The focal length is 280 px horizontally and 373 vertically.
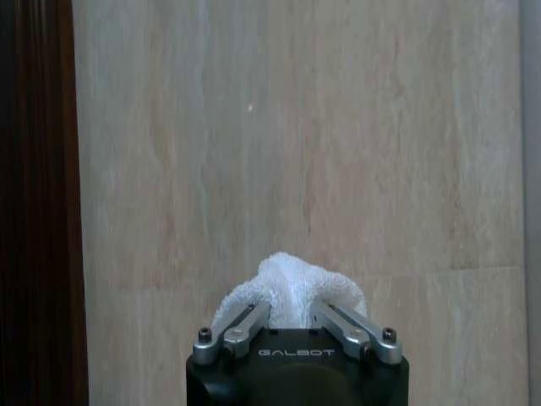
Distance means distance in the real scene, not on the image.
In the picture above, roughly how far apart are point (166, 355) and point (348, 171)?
303 mm

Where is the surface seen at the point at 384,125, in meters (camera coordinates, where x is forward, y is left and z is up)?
(0.362, -0.147, 0.080)

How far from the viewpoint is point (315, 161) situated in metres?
0.364

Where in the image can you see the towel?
(292, 285)

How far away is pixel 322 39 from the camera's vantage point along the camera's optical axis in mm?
363

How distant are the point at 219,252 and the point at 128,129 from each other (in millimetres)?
174

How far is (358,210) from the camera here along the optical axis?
36.2 centimetres

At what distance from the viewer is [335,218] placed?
362 millimetres

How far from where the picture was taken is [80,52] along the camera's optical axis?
0.369 meters

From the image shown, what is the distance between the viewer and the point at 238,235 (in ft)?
1.196

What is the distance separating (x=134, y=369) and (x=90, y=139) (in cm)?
24.0

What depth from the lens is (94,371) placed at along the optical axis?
1.229 ft

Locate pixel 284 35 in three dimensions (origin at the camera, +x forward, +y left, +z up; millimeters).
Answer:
(364, -16, 169)

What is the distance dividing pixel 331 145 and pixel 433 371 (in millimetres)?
264

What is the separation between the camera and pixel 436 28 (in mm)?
360
